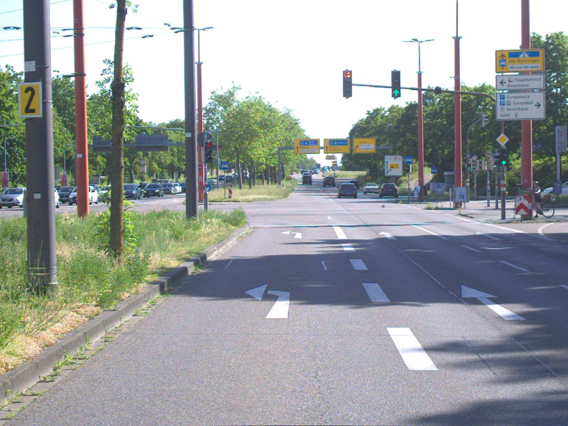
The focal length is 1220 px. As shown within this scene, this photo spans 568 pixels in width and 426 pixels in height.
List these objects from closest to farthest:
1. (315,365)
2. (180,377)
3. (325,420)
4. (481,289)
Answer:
1. (325,420)
2. (180,377)
3. (315,365)
4. (481,289)

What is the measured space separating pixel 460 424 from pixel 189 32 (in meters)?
25.3

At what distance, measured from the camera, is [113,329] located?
40.8ft

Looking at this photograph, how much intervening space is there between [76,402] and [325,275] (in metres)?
12.6

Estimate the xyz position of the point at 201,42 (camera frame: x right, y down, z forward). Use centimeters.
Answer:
(-217, -445, 3200)

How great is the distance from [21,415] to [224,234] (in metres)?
21.9

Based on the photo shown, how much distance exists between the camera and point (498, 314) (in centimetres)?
1491

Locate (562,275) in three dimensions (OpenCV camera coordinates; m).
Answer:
(4.89, 1.09, 21.28)

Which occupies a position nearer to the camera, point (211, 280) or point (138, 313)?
point (138, 313)

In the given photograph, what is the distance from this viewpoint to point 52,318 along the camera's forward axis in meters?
11.5

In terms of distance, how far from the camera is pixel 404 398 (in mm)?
8896

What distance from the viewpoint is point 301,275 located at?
20.8 m

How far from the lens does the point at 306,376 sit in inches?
387

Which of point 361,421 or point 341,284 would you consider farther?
point 341,284

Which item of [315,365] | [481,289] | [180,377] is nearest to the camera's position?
[180,377]

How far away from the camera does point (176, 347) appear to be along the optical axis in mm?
11593

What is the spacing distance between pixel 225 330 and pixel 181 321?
34.4 inches

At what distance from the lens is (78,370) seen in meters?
9.97

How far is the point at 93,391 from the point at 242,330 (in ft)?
13.6

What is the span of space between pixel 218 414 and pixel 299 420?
55 cm

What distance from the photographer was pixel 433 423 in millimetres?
7935

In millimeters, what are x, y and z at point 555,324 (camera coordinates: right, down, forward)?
(3117, 1266, 13910)

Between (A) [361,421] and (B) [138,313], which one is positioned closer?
(A) [361,421]
